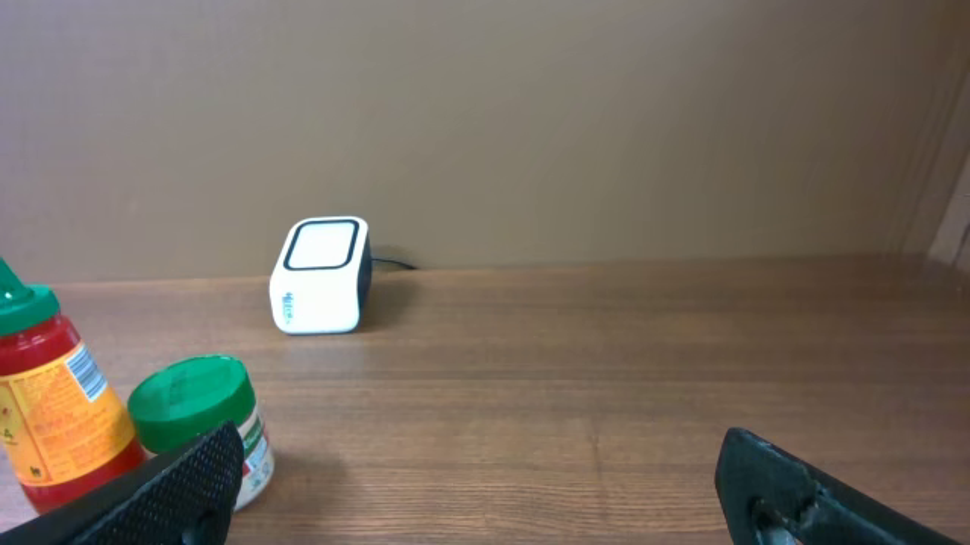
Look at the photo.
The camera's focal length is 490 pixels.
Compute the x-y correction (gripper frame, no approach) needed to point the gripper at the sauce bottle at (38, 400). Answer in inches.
9.4 inches left and 4.0 inches down
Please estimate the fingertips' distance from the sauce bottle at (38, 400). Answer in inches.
approx. 11.6 inches
